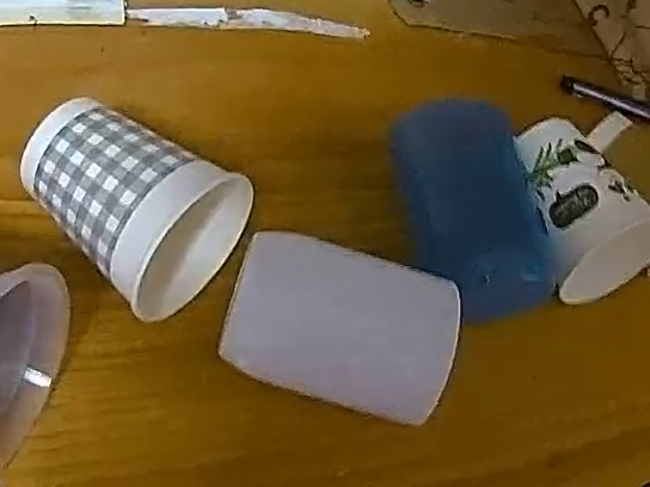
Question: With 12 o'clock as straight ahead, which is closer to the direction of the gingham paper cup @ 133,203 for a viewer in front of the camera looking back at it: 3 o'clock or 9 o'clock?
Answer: 3 o'clock.

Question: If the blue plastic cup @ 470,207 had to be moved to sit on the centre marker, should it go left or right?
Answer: Left.

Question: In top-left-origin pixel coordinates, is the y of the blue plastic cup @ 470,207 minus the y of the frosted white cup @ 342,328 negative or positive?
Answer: Negative.

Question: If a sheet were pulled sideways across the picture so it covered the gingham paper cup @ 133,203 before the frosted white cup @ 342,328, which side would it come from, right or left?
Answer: Left.

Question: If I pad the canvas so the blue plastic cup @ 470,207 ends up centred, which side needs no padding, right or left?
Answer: Left.

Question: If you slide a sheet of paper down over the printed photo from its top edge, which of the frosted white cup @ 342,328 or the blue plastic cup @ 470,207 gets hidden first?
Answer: The blue plastic cup.

